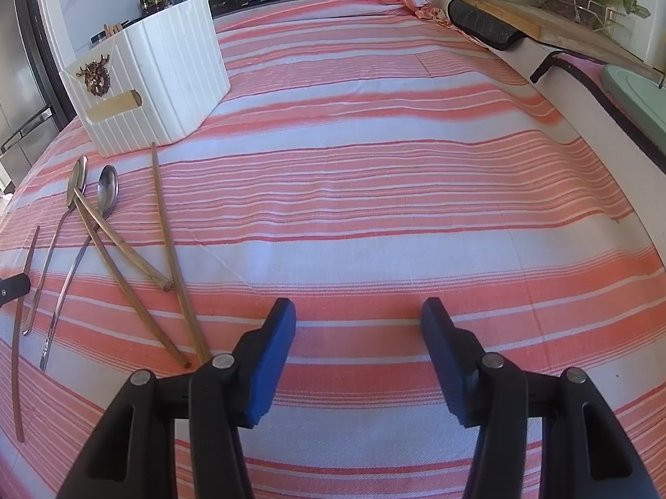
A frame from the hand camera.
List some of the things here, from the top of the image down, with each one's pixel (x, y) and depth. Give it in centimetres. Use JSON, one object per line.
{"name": "metal spoon", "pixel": [107, 184], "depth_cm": 18.0}
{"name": "wooden chopstick", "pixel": [166, 284], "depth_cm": 13.7}
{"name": "wooden chopstick", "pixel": [147, 319], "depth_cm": 12.4}
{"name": "wooden chopstick", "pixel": [202, 350], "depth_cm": 11.5}

